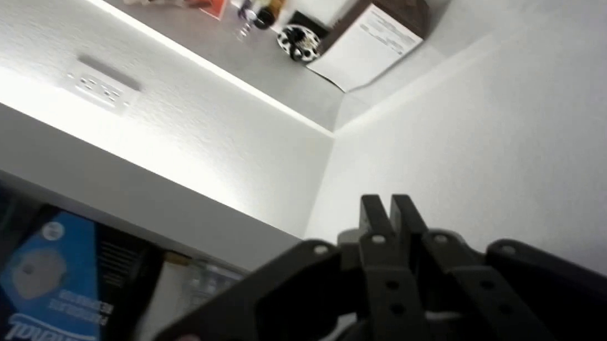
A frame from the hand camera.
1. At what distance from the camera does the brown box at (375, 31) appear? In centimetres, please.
Around 71.7 cm
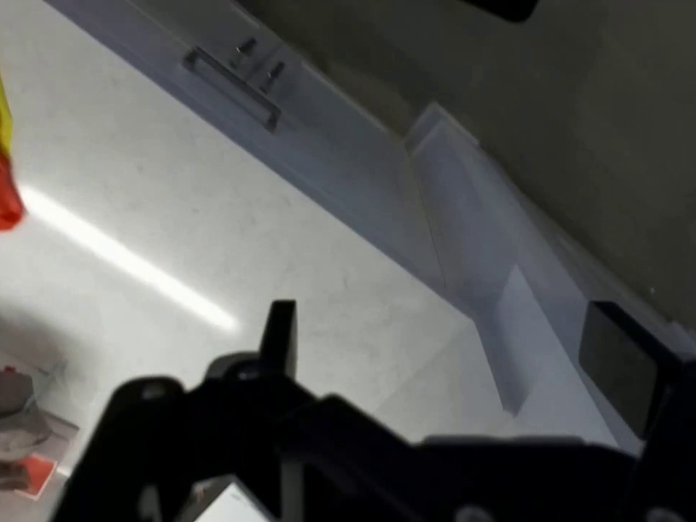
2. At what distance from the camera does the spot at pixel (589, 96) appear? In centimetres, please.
Around 150.1 cm
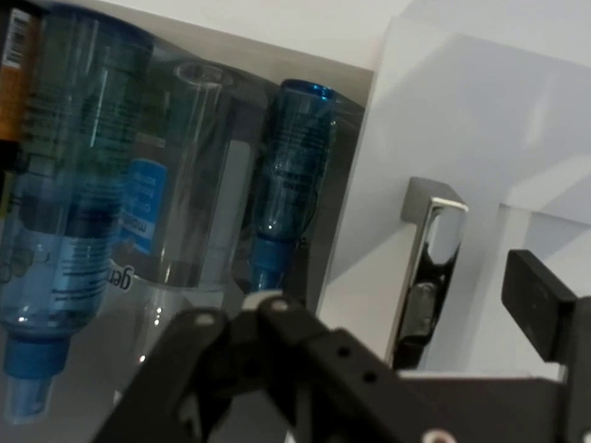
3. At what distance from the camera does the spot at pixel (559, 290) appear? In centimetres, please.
Around 12.6 cm
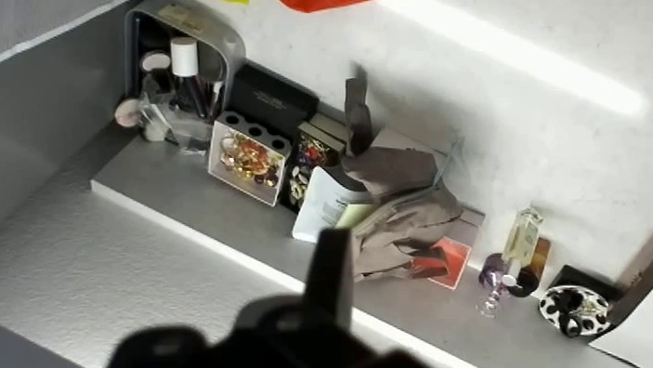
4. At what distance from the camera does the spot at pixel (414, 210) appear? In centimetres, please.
Around 76.7 cm
